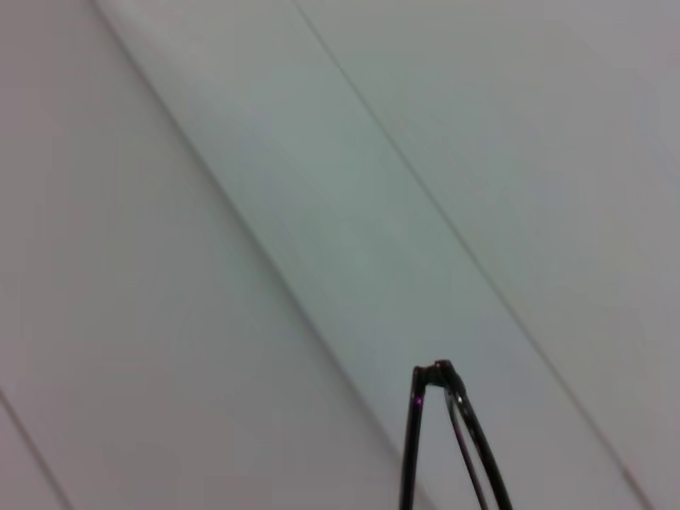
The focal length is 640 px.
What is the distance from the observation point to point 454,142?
1.717ft

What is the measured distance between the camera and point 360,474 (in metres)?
0.567

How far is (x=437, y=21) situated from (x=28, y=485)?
57.3 cm

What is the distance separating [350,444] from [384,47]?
1.121 ft

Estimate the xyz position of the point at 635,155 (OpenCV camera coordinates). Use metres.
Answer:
(0.219, -0.077, 0.492)

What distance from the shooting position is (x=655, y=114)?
1.600 ft

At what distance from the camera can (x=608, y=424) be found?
512 millimetres

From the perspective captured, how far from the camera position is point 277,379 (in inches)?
22.89

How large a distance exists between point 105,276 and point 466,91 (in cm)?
37.0

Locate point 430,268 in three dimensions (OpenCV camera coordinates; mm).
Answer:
(70, 9, 534)

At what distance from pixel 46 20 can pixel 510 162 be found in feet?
1.454

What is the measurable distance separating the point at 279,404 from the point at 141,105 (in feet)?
0.987

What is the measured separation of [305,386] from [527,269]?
0.218 m

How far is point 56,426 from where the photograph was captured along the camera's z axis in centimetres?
62.4

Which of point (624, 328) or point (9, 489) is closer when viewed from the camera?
point (624, 328)

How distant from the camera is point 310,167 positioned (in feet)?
1.818

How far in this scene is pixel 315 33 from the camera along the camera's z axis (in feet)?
1.798

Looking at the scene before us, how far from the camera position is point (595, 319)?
49.4 cm

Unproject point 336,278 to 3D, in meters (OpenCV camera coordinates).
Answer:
(-0.009, 0.019, 0.558)
